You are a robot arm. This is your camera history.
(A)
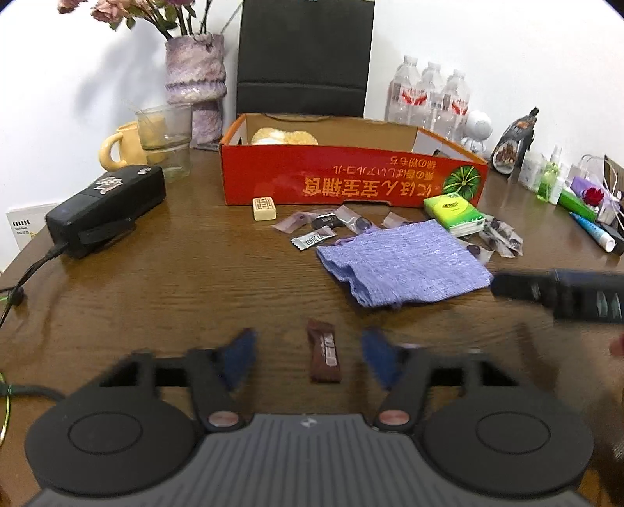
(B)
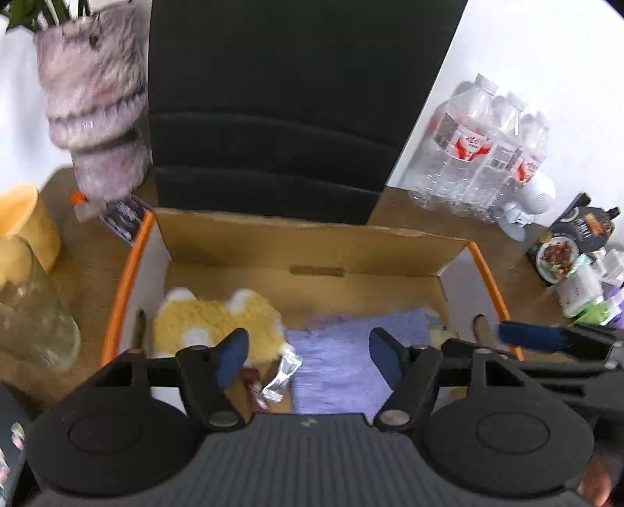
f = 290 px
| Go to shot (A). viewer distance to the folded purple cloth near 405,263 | 22.6 centimetres |
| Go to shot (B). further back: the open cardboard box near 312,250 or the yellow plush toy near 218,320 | the open cardboard box |
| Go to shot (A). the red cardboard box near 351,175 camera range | 29.9 centimetres |
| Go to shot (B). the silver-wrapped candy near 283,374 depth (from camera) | 21.5 centimetres |
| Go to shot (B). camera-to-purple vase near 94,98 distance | 18.5 centimetres |
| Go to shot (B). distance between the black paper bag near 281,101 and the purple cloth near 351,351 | 22.3 centimetres |
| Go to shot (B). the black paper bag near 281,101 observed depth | 22.3 centimetres |
